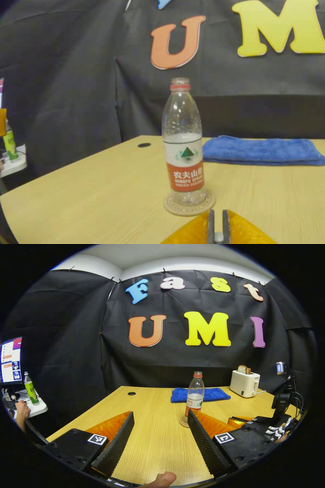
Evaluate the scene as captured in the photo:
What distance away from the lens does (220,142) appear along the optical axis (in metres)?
0.549

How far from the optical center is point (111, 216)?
10.64 inches

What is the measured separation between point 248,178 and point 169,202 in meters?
0.181

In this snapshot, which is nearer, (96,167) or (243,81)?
(96,167)

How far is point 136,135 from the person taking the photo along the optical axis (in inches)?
40.52

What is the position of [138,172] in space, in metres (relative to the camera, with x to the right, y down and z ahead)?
(-0.072, 0.151, 0.466)

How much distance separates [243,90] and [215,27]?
0.374 metres

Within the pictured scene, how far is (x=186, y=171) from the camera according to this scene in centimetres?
26.3

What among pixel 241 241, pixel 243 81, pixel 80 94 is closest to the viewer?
pixel 241 241

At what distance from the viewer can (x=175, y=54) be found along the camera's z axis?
824 millimetres

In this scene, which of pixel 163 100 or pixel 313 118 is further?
pixel 163 100

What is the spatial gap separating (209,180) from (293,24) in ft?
2.253

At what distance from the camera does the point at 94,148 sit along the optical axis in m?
0.959

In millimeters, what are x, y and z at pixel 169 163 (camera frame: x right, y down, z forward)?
(9, 73, 275)

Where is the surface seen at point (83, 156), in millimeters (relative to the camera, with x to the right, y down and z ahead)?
(-458, 196, 914)

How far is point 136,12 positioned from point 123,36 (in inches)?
8.95

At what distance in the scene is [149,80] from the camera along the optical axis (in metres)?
0.912

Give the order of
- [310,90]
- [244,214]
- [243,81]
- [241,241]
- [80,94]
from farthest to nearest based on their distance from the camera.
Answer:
[80,94] → [243,81] → [310,90] → [244,214] → [241,241]

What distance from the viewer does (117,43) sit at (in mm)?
1033

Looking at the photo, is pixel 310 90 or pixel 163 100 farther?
pixel 163 100

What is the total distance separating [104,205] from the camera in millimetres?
310

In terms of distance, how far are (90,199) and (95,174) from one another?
14.9cm

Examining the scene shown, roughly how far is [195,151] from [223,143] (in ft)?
1.047
